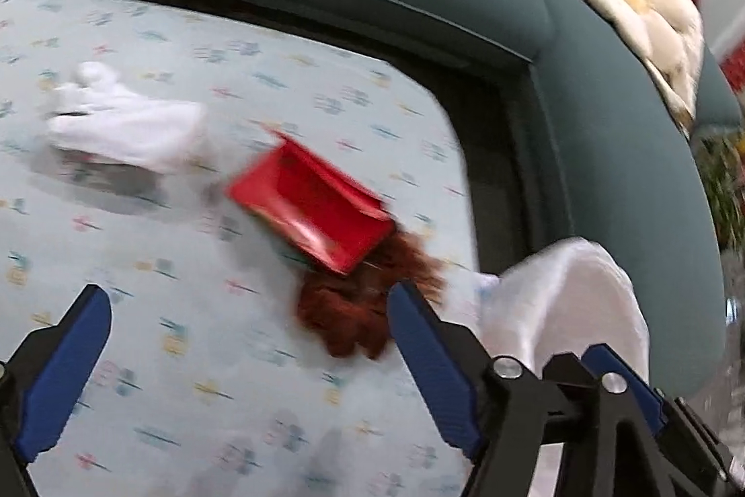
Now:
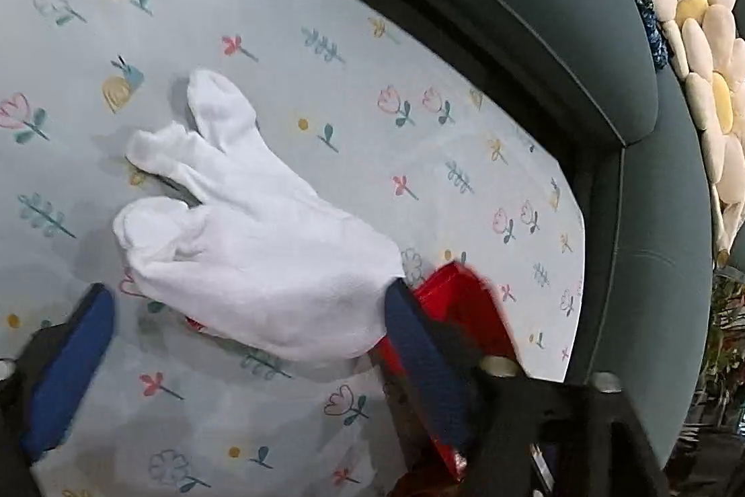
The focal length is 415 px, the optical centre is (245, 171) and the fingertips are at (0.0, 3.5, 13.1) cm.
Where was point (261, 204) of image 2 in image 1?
[121, 105]
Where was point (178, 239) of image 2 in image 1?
[77, 131]
